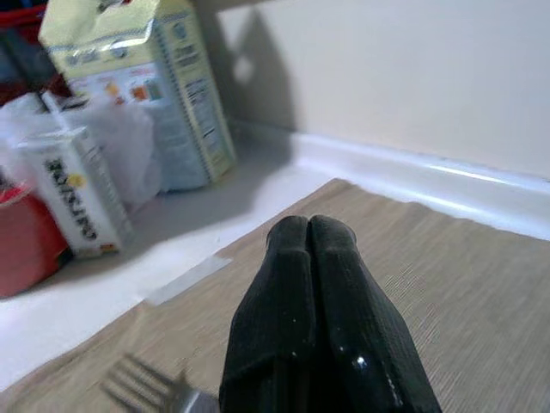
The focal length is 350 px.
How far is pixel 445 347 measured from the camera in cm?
18.7

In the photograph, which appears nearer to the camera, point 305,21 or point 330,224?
point 330,224

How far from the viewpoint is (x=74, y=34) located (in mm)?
354

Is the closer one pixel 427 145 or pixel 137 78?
pixel 427 145

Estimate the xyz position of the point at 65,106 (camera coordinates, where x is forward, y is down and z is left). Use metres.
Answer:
(0.349, -0.103, 0.215)

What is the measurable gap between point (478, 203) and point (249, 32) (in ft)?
1.016

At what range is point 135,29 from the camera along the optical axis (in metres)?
0.324

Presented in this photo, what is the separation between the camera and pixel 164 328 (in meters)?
0.239

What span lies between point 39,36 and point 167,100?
15.9cm

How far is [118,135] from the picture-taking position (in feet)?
1.059

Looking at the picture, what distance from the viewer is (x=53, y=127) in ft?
0.941

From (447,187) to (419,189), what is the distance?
0.079 ft

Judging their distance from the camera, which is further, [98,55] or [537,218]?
[98,55]

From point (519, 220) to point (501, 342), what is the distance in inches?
4.19

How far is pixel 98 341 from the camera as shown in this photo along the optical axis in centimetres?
24.1

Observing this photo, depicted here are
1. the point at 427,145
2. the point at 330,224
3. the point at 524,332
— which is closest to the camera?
the point at 330,224

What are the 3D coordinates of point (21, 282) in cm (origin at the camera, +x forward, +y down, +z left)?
(30.7, 6.7, 22.9)

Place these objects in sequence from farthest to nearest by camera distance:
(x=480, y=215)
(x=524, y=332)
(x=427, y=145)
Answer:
(x=427, y=145) > (x=480, y=215) > (x=524, y=332)

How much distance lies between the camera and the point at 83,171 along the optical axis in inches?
11.21

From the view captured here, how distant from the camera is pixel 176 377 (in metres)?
0.204

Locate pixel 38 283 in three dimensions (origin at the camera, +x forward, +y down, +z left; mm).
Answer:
(318, 71, 222)

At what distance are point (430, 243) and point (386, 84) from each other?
0.141 metres

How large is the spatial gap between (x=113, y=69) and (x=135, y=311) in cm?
24.1
